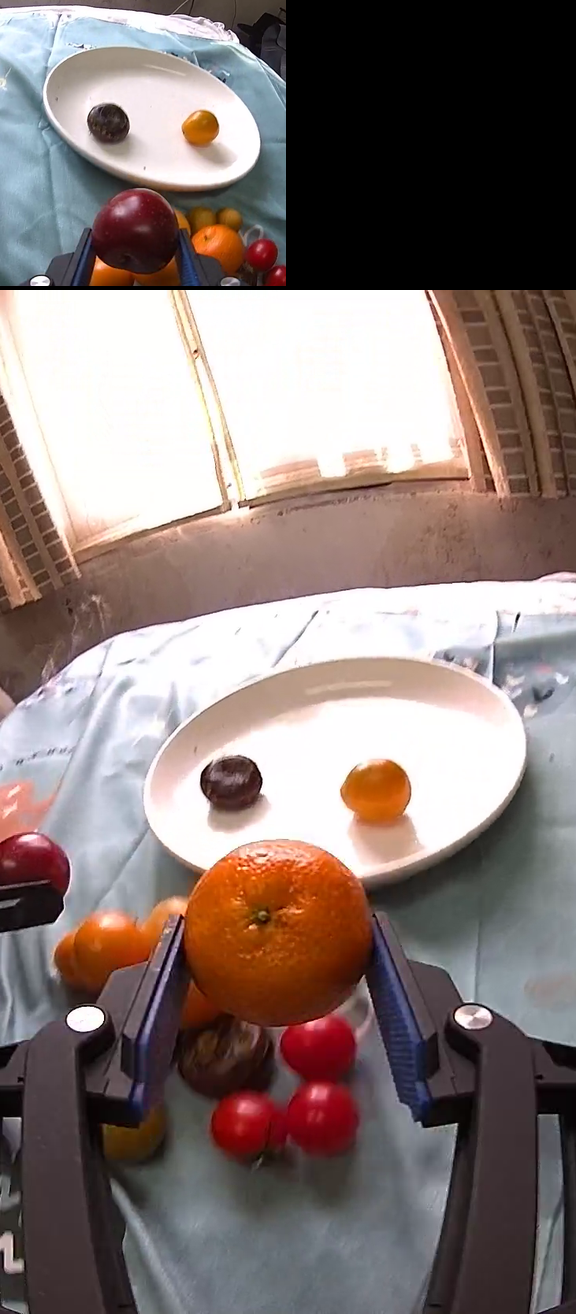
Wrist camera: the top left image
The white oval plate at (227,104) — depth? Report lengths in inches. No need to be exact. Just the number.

13

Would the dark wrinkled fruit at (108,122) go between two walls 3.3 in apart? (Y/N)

Y

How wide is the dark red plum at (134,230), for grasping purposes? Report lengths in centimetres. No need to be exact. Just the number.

4

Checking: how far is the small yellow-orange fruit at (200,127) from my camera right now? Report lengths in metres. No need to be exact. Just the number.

0.27

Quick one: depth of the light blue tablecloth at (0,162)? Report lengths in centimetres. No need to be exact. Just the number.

21

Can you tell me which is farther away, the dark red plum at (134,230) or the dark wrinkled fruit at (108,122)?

dark wrinkled fruit

